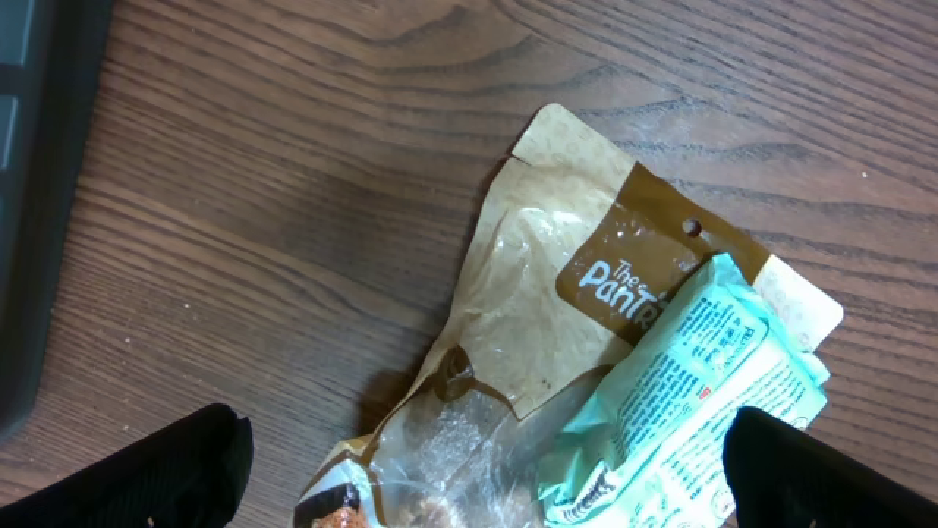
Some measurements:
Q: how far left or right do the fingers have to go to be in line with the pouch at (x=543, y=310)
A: Right: 0.03 m.
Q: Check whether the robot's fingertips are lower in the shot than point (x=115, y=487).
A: No.
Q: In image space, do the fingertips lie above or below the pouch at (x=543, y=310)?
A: Below.
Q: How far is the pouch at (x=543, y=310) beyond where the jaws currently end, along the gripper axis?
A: 0.09 m.
